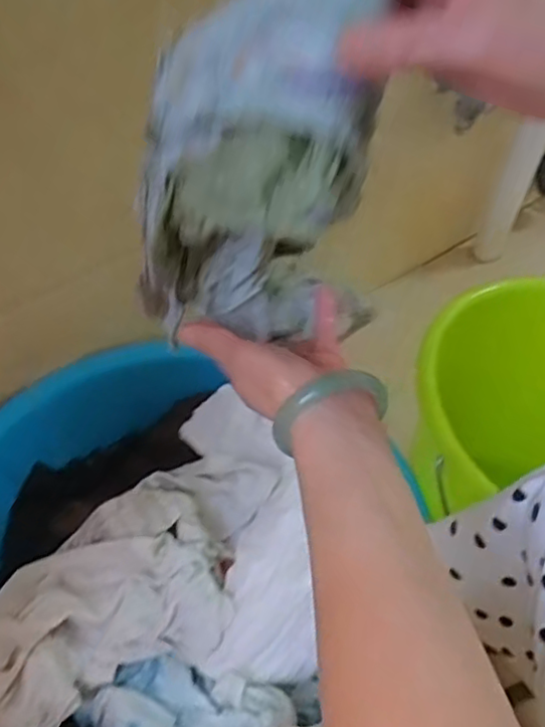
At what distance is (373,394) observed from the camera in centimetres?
35.3

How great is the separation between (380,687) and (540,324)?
1.868 ft

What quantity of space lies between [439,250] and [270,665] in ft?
2.666

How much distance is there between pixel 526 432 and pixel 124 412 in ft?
1.573

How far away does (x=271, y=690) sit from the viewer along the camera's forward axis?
0.575 m

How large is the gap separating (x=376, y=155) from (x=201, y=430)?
1.607ft

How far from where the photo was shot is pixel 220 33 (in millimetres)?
301

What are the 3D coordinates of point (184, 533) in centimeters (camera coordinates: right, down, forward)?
(-8.5, 16.4, 63.3)

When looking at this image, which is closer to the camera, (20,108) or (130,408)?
(20,108)

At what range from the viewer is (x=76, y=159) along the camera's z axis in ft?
1.935

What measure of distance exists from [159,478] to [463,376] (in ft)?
1.202

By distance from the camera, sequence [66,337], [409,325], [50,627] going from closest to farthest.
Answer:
1. [50,627]
2. [66,337]
3. [409,325]

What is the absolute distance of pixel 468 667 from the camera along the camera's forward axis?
259 mm

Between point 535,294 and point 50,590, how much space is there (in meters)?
0.572

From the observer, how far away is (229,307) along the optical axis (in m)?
0.434

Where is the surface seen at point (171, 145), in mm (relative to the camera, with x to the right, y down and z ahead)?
(-48, -104, 313)

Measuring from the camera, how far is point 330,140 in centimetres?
29.3

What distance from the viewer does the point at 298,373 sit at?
35.8cm

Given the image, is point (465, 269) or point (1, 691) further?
point (465, 269)

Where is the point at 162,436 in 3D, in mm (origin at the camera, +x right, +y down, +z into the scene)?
(-126, 84, 749)

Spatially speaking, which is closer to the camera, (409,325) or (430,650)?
(430,650)

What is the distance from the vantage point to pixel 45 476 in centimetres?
75.3

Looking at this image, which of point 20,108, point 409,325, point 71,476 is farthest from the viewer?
point 409,325
